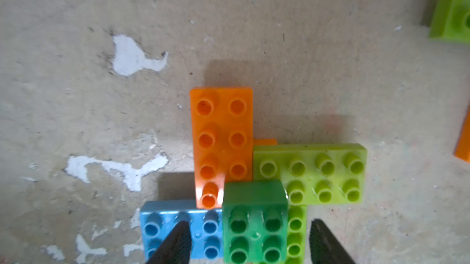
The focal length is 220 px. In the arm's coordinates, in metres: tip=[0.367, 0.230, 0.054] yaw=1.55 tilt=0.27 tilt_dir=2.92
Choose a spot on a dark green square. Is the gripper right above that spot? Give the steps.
Dark green square: at (255, 221)
Spot straight below the gripper: (249, 222)
Error right in the image ≈ 0.004 m
Error up in the image ≈ 0.000 m
Image right, in the arm's axes = (cos(yaw), sin(yaw)) = (cos(1.55), sin(1.55)) = (0.021, 1.000)
Image up, in the arm's axes = (-sin(yaw), cos(yaw)) = (-1.000, 0.021)
Move = error right × image right + error up × image up = 0.004 × (0.021, 1.000) + 0.000 × (-1.000, 0.021) = (0.000, 0.004) m
Goal = tip + move = (0.367, 0.230) + (0.000, 0.004) = (0.367, 0.234) m
Distance to move = √(0.000² + 0.004²) = 0.004 m
Lined up (within 0.02 m)? 0.004 < 0.02, so yes
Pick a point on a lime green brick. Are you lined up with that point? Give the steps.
Lime green brick: at (311, 175)
Spot straight below the gripper: (249, 222)
Error right in the image ≈ 0.037 m
Error up in the image ≈ 0.012 m
Image right, in the arm's axes = (cos(yaw), sin(yaw)) = (cos(1.55), sin(1.55)) = (0.021, 1.000)
Image up, in the arm's axes = (-sin(yaw), cos(yaw)) = (-1.000, 0.021)
Move = error right × image right + error up × image up = 0.037 × (0.021, 1.000) + 0.012 × (-1.000, 0.021) = (-0.011, 0.037) m
Goal = tip + move = (0.367, 0.230) + (-0.011, 0.037) = (0.356, 0.267) m
Distance to move = √((-0.011)² + 0.037²) = 0.039 m
Lined up (within 0.02 m)? 0.039 ≥ 0.02, so no
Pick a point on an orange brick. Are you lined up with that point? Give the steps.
Orange brick: at (222, 139)
Spot straight below the gripper: (249, 222)
Error right in the image ≈ -0.013 m
Error up in the image ≈ 0.033 m
Image right, in the arm's axes = (cos(yaw), sin(yaw)) = (cos(1.55), sin(1.55)) = (0.021, 1.000)
Image up, in the arm's axes = (-sin(yaw), cos(yaw)) = (-1.000, 0.021)
Move = error right × image right + error up × image up = -0.013 × (0.021, 1.000) + 0.033 × (-1.000, 0.021) = (-0.033, -0.012) m
Goal = tip + move = (0.367, 0.230) + (-0.033, -0.012) = (0.334, 0.218) m
Distance to move = √((-0.033)² + (-0.012)²) = 0.035 m
Lined up (within 0.02 m)? 0.035 ≥ 0.02, so no
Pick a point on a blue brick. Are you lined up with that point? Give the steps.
Blue brick: at (155, 217)
Spot straight below the gripper: (249, 222)
Error right in the image ≈ -0.051 m
Error up in the image ≈ -0.010 m, ignoring height (the point only appears above the landing spot because of the viewpoint)
Image right, in the arm's axes = (cos(yaw), sin(yaw)) = (cos(1.55), sin(1.55)) = (0.021, 1.000)
Image up, in the arm's axes = (-sin(yaw), cos(yaw)) = (-1.000, 0.021)
Move = error right × image right + error up × image up = -0.051 × (0.021, 1.000) + (-0.010) × (-1.000, 0.021) = (0.009, -0.051) m
Goal = tip + move = (0.367, 0.230) + (0.009, -0.051) = (0.376, 0.179) m
Distance to move = √(0.009² + (-0.051)²) = 0.052 m
Lined up (within 0.02 m)? 0.052 ≥ 0.02, so no
